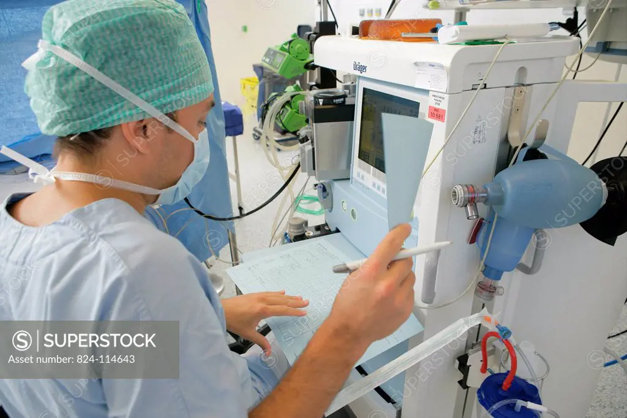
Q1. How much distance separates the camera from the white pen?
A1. Around 52.6 cm

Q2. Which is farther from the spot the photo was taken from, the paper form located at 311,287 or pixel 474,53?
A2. The paper form located at 311,287

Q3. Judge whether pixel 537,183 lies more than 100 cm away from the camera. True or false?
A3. False

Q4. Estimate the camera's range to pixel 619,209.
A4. Around 66.4 cm

